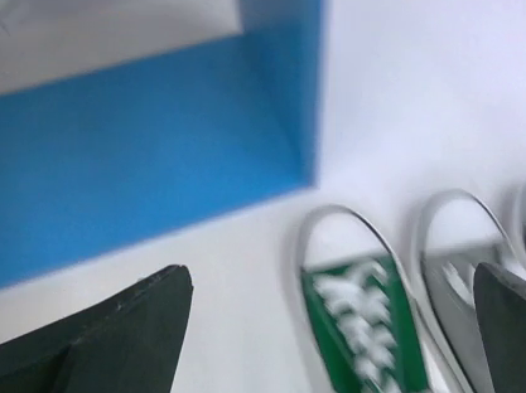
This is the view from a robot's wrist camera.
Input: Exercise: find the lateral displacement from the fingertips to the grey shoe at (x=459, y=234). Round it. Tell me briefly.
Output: Approximately 4 in right.
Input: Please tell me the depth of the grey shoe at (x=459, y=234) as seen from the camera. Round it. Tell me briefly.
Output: Approximately 16 in.
